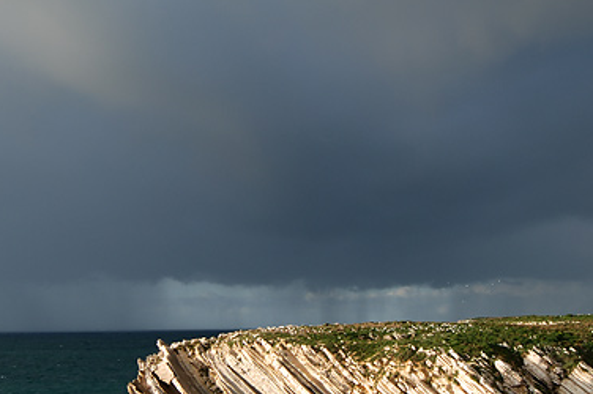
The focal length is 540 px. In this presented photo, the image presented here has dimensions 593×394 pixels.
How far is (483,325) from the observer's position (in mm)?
66762

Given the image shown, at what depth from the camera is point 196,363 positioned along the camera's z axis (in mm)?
46656

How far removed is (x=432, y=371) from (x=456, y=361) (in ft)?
6.95

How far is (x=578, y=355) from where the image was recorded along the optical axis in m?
43.7

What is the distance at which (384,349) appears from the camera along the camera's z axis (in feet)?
151

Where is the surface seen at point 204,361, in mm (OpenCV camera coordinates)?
(-8399, 15275, 46933)

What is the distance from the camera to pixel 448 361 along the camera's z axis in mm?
41890

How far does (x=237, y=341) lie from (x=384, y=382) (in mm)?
14922

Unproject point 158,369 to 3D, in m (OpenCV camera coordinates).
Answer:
(-11.99, 15.31, 44.78)

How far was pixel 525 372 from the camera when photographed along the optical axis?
42044 millimetres

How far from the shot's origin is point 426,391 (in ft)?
131

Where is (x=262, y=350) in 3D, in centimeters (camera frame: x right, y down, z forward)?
(-305, 1386, 4574)

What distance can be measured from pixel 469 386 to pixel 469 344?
6.80 m

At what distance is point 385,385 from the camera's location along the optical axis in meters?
41.0

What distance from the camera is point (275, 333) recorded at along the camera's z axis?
54.6 meters
